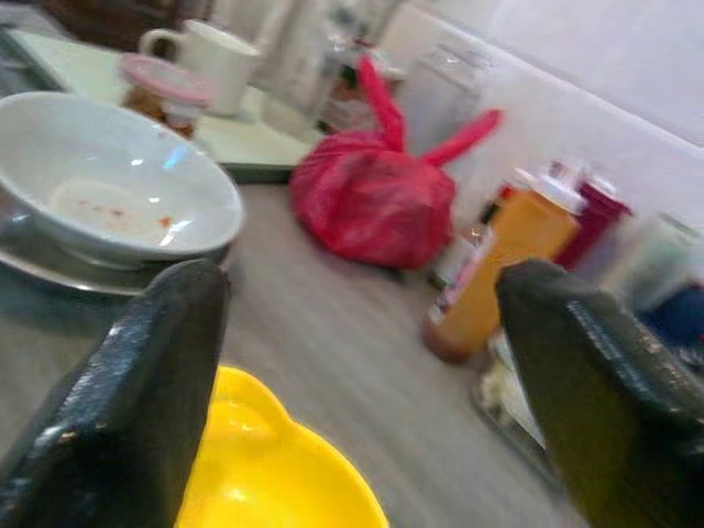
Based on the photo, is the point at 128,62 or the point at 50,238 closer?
the point at 50,238

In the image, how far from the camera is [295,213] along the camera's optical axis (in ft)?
1.467

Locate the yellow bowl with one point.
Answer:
(276, 474)

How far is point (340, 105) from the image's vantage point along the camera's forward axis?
1.990 ft

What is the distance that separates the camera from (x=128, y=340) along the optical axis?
0.207 feet

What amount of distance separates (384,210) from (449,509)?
0.809ft

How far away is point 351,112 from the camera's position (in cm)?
61.2

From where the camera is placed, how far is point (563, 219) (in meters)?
0.324

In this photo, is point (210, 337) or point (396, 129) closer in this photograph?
point (210, 337)

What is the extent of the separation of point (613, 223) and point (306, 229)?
32.2 cm

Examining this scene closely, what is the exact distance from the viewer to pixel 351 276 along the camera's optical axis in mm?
406

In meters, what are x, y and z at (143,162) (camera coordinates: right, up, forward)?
(-0.147, 0.068, 0.313)

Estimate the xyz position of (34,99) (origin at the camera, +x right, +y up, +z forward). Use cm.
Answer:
(-18.7, 9.4, 26.2)

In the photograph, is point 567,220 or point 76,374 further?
point 567,220

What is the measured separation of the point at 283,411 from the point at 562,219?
0.808ft

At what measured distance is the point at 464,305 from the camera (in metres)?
0.350

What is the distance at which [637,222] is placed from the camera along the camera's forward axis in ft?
1.673

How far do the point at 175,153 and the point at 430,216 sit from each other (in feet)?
0.719
